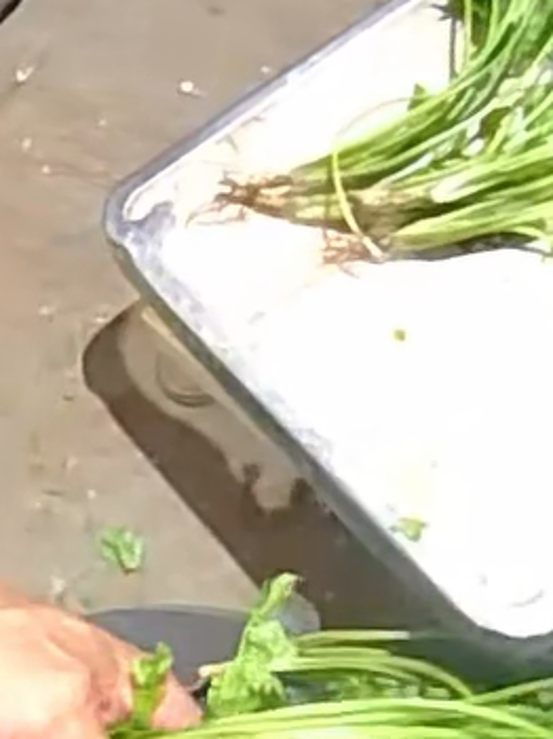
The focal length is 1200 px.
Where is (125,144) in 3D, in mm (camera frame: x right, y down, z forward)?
(-90, -135, 730)

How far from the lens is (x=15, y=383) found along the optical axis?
2.191ft

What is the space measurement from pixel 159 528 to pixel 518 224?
23.1cm

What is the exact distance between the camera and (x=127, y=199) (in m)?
0.584

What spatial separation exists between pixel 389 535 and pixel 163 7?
45.2 cm

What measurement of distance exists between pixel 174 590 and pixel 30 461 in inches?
4.59

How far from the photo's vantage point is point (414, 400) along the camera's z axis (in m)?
0.514

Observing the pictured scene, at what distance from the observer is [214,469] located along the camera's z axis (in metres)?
0.623

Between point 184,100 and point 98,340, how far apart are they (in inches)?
6.83

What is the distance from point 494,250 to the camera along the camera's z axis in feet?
1.780

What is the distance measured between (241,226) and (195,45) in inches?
9.71

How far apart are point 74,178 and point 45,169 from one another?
2.0 cm

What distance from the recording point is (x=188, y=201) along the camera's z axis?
58.6cm

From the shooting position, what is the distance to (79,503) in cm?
62.2

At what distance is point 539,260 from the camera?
1.761 feet

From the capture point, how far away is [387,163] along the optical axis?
0.557 m

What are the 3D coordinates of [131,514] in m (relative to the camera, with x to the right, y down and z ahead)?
(-0.071, 0.071, 0.614)

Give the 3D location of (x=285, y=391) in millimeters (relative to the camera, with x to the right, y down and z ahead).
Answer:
(5, 9, 527)
